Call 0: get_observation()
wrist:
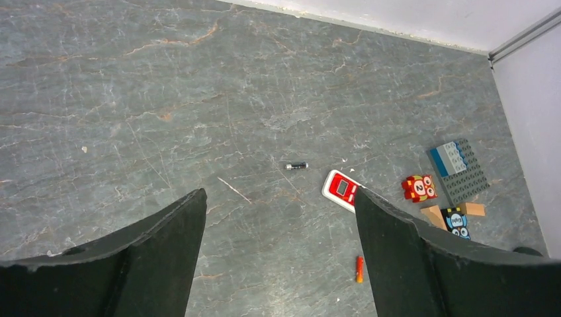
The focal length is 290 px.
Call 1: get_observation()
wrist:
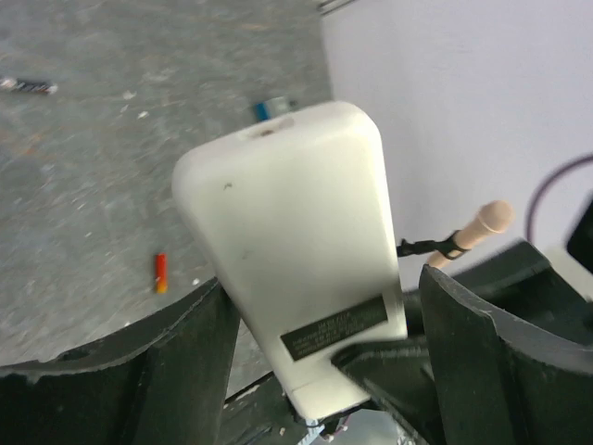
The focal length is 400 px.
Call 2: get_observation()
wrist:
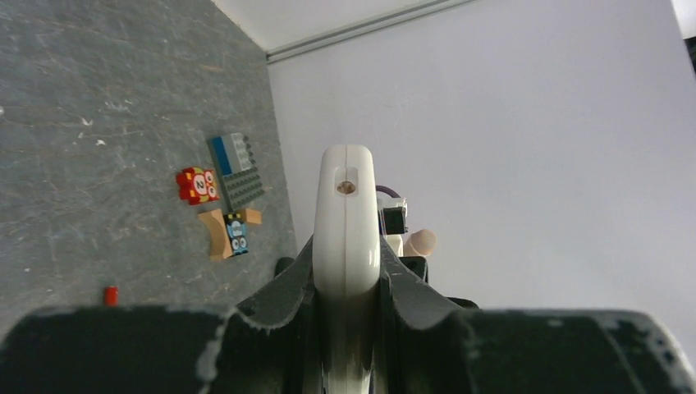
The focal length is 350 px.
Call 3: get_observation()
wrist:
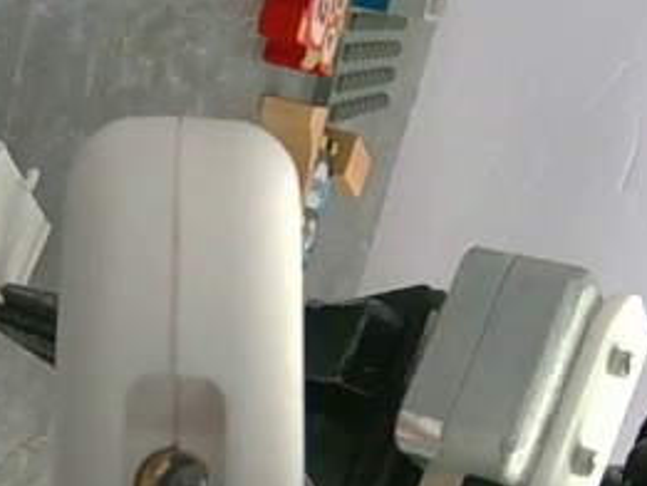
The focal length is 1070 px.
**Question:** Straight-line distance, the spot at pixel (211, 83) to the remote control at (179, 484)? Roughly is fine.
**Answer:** roughly 0.37m

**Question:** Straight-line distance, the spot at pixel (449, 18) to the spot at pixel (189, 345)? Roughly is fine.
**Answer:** Estimated: 0.86m.

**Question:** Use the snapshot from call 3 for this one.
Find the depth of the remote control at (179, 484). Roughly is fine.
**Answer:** Maybe 0.08m.

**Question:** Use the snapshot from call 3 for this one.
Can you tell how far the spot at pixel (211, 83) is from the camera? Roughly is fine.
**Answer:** That's 0.43m.

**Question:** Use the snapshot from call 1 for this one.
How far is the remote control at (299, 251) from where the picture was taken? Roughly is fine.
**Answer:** Looks like 0.11m.

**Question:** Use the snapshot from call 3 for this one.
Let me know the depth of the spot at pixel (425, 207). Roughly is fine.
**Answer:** I'd say 0.89m.

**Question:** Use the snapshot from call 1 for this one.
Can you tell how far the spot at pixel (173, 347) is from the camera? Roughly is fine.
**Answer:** I'd estimate 0.09m.

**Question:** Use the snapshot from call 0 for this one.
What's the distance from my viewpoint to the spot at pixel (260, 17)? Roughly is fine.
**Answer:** 0.60m, roughly.

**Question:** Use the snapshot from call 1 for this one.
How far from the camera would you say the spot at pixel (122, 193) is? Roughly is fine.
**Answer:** The depth is 0.44m.

